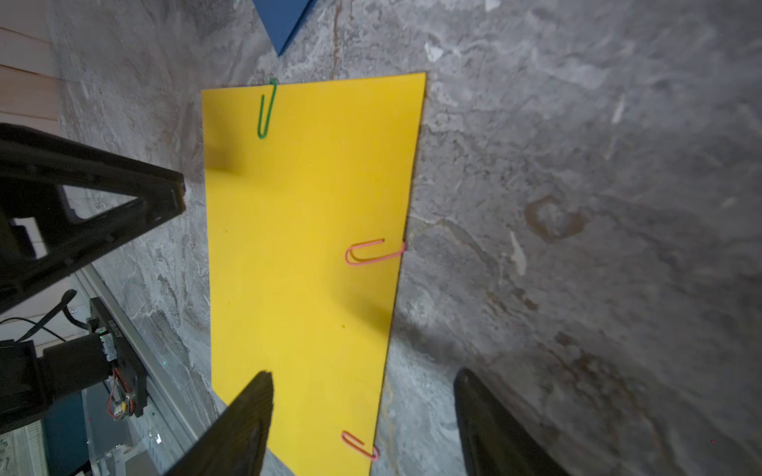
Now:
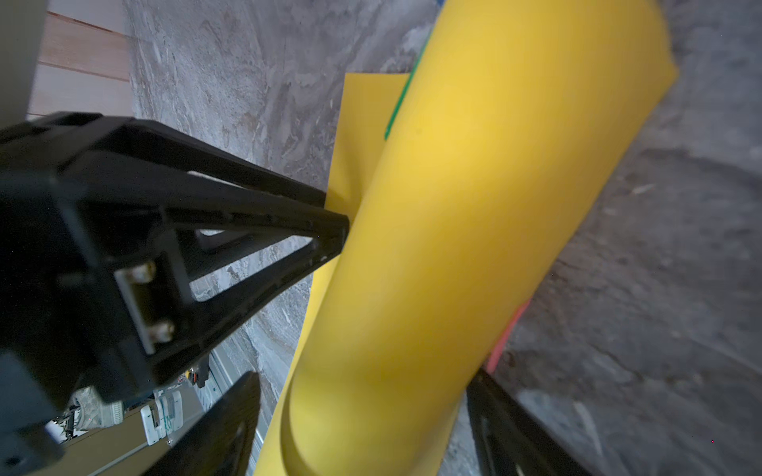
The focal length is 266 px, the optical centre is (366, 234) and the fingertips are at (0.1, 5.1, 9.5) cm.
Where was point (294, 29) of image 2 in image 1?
[192, 61]
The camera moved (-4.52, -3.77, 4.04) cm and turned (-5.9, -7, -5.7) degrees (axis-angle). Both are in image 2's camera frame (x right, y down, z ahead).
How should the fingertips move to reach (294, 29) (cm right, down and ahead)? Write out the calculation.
In image 1: (192, 61)
Lens distortion: small
Without the rotation = (192, 61) rotated by (5.9, 7, 5.7) degrees = (243, 17)
Parallax in x = 243 − 294 = -51 px
Pixels from centre = 243 − 366 = -123 px
Depth = (focal length × move right − pixels from centre × move ahead) ÷ parallax = (266 × (-4.52) − (-123) × 4.04) ÷ (-51) = (-1202.32 − (-496.92)) ÷ (-51) = -705.4 ÷ (-51) = 13.8 cm
Right of the camera ≈ -3.7 cm
Down from the camera ≈ -10.0 cm
From the fingertips = (right, down, depth) − fingertips = (-3.7, -10.0, 13.8) − (0.1, 5.1, 9.5) = (-3.8, -15.1, 4.3) cm
Between the fingers? no
